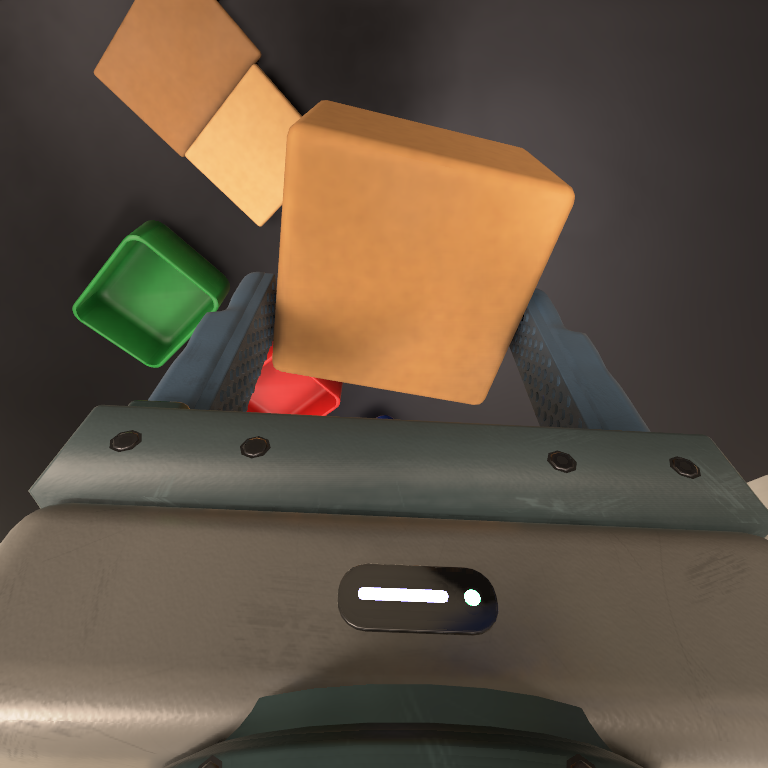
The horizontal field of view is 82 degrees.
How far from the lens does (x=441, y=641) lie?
50mm

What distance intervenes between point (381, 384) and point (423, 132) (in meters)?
0.084

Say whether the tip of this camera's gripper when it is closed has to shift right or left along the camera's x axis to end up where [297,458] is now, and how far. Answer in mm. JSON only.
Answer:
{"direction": "left", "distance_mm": 18}

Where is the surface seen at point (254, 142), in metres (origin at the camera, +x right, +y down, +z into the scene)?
(-0.079, -0.146, 0.269)

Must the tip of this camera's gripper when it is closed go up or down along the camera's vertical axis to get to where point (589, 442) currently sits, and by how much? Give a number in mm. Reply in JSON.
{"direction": "down", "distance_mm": 39}

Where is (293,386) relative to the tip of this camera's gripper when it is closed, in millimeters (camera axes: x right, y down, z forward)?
(-85, 31, 234)

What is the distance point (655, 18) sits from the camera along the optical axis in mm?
240

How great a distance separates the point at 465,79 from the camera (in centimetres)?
25.8

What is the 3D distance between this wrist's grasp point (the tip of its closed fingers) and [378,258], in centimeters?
3.2

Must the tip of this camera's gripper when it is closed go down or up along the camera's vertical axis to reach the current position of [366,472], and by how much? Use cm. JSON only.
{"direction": "down", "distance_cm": 4.3}

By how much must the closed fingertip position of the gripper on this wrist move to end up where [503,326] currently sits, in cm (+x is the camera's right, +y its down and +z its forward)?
(3.5, 1.0, -1.7)

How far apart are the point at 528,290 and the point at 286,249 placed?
74 millimetres

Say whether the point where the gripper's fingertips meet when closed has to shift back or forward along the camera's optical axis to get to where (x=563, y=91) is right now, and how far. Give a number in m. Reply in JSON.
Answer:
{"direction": "forward", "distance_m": 0.100}

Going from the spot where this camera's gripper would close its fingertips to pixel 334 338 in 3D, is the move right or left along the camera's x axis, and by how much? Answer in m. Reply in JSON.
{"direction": "left", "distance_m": 0.021}

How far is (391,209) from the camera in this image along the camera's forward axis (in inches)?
4.82

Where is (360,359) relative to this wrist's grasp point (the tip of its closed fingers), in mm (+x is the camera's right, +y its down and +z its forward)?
(-12, 20, -8)

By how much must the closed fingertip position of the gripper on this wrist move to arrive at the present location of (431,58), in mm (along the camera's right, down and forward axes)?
(23, -156, 90)

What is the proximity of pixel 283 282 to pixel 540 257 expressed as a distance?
0.254 ft

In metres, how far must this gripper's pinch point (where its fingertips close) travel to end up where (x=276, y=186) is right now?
0.173

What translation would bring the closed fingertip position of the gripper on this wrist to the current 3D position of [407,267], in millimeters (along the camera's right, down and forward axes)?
(3, -6, -29)
